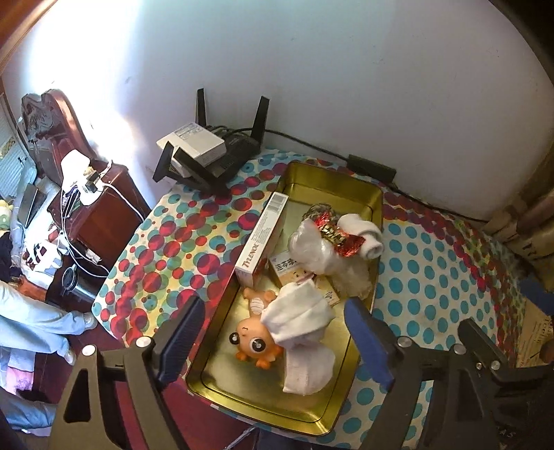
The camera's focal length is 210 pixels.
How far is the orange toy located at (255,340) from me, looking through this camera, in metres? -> 0.18 metres.
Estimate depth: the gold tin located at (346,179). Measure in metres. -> 0.30 metres.
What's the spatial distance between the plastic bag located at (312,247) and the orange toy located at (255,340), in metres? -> 0.11 metres.
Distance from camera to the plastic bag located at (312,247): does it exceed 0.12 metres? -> Yes.
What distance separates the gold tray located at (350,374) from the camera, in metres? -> 0.17 metres.
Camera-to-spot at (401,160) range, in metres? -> 0.33 metres.
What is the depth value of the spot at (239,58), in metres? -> 0.27 metres.
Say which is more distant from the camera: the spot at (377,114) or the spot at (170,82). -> The spot at (170,82).
